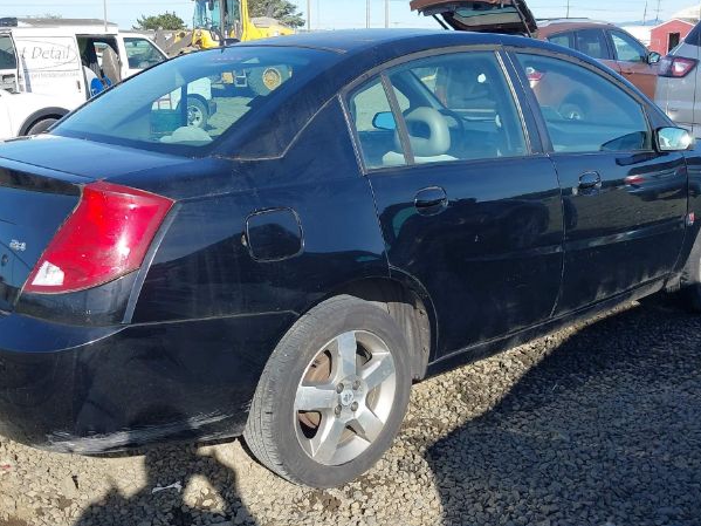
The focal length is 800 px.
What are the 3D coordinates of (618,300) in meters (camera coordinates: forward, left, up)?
(4.15, -1.36, -0.19)

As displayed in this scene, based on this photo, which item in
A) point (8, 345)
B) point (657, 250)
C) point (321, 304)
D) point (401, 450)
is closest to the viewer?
point (8, 345)

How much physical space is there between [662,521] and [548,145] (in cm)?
163

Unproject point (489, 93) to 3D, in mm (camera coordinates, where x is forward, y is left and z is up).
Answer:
(3586, -619, 757)

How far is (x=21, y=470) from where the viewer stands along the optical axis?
3080 millimetres

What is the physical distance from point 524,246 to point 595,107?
1115 millimetres

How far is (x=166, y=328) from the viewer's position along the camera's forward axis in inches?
94.7

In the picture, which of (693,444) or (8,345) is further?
(693,444)

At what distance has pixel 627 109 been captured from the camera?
4.23 m

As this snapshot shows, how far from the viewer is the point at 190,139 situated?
9.26 ft

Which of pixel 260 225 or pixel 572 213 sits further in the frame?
pixel 572 213

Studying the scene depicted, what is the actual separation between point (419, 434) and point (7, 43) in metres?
12.1

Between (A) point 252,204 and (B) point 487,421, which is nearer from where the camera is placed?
(A) point 252,204

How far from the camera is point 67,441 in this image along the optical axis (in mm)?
2466

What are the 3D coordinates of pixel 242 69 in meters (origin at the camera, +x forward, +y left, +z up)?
(3.24, 0.44, 0.79)

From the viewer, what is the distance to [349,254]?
2.79 metres

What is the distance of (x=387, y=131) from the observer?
309cm

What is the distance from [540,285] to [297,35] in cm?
159

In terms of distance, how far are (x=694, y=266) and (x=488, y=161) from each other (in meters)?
1.91

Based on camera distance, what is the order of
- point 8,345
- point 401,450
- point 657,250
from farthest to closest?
point 657,250 > point 401,450 > point 8,345

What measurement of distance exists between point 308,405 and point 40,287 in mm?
1009

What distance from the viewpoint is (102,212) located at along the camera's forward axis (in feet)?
7.79

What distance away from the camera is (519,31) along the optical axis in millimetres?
7860
